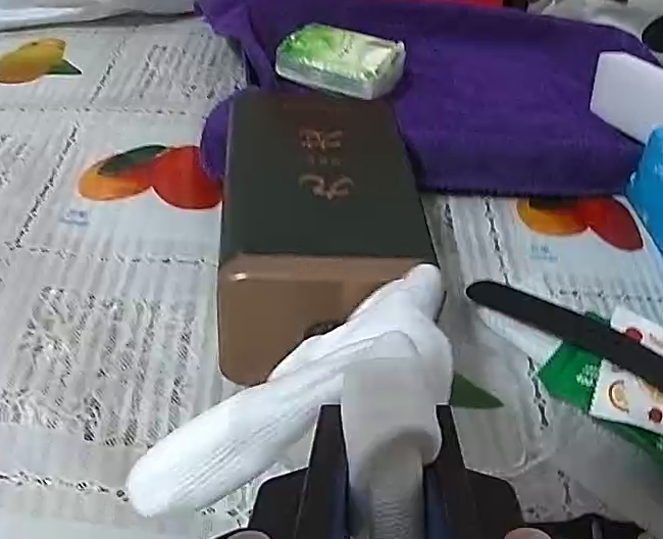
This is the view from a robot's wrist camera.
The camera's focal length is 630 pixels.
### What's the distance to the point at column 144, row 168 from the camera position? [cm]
About 33.3 cm.

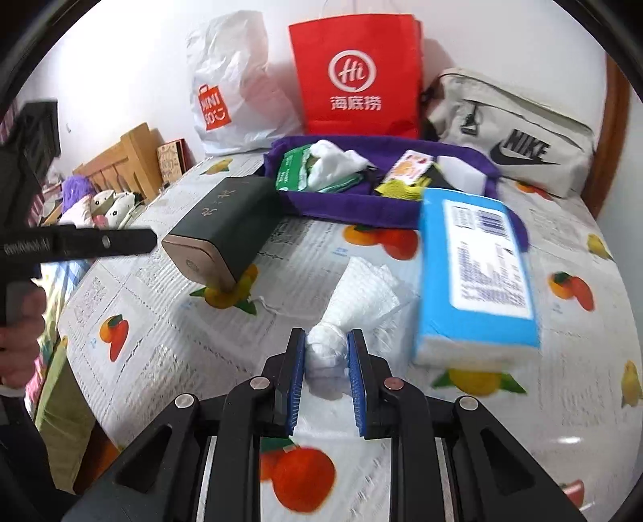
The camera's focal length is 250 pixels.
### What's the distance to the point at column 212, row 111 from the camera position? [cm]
About 38.4 cm.

